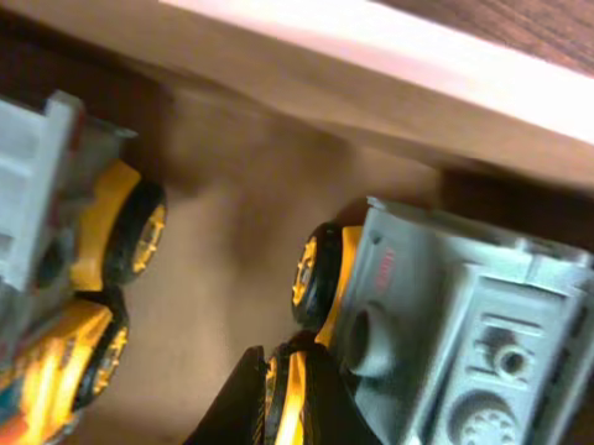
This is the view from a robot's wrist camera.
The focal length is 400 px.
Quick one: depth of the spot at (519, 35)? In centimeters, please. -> 13.9 cm or so.
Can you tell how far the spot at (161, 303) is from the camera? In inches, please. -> It's about 5.6 in away.
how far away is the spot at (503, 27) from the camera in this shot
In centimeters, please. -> 13.8 cm or so.
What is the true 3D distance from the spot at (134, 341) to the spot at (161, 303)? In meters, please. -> My estimate is 0.018 m.
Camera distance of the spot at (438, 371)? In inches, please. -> 3.1 in or so.
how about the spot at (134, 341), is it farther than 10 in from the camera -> no
